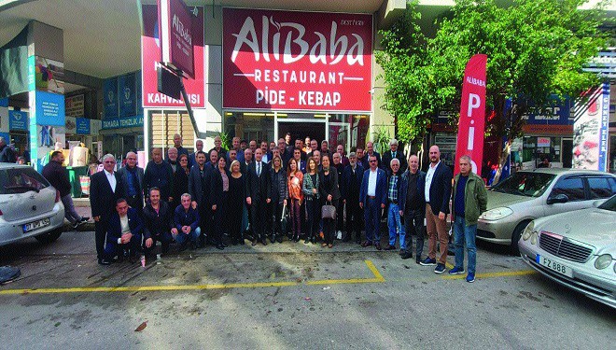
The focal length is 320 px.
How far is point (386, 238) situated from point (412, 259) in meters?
1.47

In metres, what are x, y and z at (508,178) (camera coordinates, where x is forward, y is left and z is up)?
(7.22, -4.49, -0.08)

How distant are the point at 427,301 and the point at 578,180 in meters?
4.86

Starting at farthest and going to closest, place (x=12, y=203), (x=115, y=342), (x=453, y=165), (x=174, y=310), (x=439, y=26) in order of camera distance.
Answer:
(x=453, y=165) → (x=439, y=26) → (x=12, y=203) → (x=174, y=310) → (x=115, y=342)

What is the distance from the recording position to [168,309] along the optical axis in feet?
12.4

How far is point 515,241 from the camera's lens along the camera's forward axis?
5.86m

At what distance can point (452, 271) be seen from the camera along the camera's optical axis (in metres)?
4.92

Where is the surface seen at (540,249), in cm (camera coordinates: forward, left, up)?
(432, -312, -100)

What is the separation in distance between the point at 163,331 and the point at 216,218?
9.99 feet

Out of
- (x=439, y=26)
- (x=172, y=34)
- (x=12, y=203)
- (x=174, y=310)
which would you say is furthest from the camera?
(x=439, y=26)

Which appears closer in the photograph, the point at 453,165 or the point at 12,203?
the point at 12,203

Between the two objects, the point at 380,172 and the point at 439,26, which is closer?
the point at 380,172

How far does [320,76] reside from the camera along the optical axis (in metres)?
10.5

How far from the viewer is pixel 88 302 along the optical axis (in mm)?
3984

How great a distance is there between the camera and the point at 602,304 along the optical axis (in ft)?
13.0

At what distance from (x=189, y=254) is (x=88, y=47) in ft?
38.9

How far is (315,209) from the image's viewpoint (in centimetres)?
647

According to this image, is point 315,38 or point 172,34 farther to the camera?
point 315,38

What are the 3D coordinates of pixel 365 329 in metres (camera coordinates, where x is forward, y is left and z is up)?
(3.37, -0.60, -1.61)

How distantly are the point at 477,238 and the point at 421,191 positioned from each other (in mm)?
1832

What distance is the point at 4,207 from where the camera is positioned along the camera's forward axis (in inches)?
206

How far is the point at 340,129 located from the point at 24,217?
8.30m

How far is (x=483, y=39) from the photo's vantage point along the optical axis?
7.41 metres
